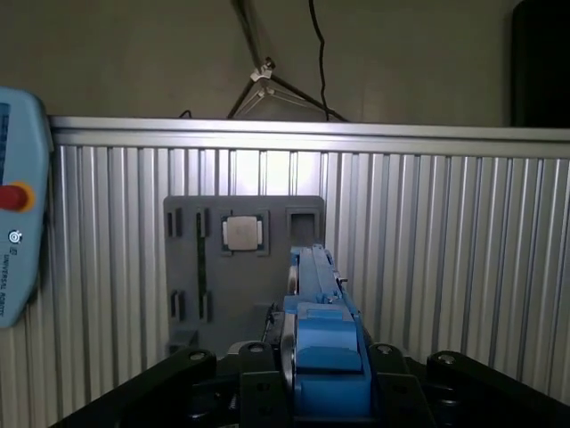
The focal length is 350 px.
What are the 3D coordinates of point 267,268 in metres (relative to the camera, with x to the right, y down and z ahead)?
(-0.021, 0.064, 0.454)

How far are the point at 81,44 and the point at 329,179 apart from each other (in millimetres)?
1254

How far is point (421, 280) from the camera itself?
46.1 cm

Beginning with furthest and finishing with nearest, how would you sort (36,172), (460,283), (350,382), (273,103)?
(273,103) > (460,283) > (36,172) > (350,382)

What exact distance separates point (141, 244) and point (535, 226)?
518 mm

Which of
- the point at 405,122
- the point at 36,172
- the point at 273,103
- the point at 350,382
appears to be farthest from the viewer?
the point at 405,122

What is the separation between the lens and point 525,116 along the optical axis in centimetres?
115.4

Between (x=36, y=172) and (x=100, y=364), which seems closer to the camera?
(x=36, y=172)

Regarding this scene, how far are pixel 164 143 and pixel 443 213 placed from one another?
0.37 m

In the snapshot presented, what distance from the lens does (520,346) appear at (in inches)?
18.50

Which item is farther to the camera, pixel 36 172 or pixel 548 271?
pixel 548 271

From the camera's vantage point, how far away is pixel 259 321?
0.46m

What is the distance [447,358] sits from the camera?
4.63 inches

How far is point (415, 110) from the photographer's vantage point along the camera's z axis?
1.23 metres

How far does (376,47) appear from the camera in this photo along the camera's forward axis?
1.22 m

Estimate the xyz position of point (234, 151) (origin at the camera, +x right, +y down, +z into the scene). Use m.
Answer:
(-0.063, -0.086, 0.450)

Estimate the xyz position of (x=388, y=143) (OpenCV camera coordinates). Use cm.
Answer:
(13.3, -9.6, 44.8)

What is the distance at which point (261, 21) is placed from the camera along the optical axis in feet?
4.00

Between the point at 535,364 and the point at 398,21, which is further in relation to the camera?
the point at 398,21

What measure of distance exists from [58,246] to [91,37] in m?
1.11

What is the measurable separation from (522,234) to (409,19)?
3.428 ft

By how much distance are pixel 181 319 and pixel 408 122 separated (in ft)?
3.54

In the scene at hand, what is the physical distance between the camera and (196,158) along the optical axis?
0.45 meters
